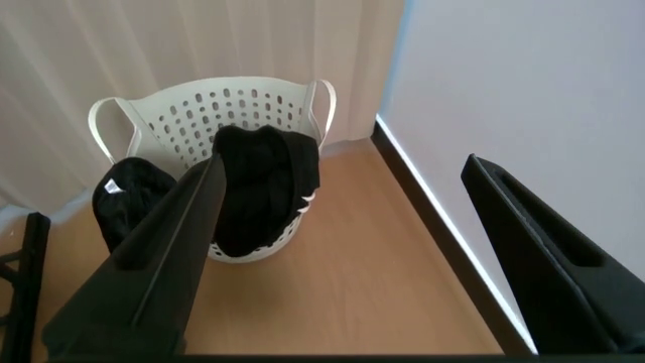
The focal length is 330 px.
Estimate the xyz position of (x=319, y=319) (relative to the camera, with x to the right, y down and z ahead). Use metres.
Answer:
(0.000, 0.324, 0.770)

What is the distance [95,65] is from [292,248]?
61.3 cm

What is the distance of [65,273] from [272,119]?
648mm

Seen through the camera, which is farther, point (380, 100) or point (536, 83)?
point (380, 100)

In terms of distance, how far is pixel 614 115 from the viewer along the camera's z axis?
1.430 ft

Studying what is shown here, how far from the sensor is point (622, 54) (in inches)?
16.23

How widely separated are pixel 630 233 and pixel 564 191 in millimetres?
100

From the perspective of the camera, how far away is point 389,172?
1052 mm

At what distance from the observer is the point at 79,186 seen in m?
0.923

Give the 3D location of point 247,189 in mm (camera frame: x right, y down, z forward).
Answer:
(-127, 14, 574)

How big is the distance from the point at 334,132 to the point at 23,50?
750mm

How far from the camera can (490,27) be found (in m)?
0.580

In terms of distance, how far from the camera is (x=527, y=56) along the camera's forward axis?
1.743 ft

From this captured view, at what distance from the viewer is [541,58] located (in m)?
0.508

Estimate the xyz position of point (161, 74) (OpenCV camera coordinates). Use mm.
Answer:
(-349, -236, 718)

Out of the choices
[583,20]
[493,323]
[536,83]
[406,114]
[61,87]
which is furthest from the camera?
[406,114]

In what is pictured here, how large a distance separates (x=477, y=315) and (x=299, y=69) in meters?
0.747

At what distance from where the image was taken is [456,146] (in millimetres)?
750

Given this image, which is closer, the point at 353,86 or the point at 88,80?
the point at 88,80

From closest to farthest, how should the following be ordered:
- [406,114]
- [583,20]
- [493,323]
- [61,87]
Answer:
[583,20] < [61,87] < [493,323] < [406,114]

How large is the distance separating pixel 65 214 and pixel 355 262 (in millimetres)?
818

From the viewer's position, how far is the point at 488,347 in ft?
2.445

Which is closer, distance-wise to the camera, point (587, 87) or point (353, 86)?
point (587, 87)
